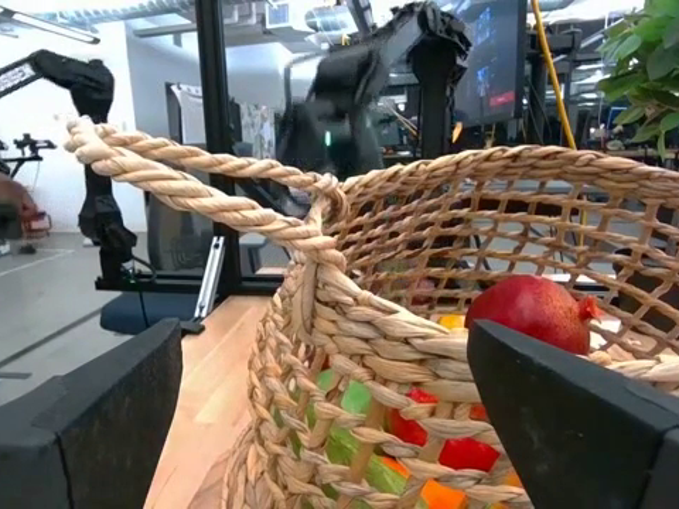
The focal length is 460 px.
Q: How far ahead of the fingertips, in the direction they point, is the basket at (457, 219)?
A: around 0.295 meters
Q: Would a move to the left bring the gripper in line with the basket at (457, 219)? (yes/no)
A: no
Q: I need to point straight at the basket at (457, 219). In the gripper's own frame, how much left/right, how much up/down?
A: 0.137 meters right, 0.055 meters down
